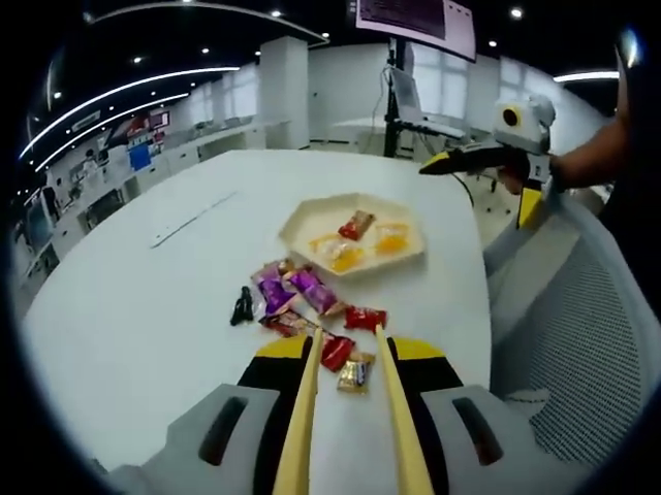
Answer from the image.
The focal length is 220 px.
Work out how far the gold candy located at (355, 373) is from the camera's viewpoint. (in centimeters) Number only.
16.5

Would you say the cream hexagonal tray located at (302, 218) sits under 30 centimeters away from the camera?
no

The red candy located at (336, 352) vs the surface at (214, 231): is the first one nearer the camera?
yes

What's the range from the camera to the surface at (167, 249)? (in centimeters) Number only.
31.6

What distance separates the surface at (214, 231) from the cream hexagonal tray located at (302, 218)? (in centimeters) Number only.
18.0

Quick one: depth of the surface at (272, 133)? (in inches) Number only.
149.9

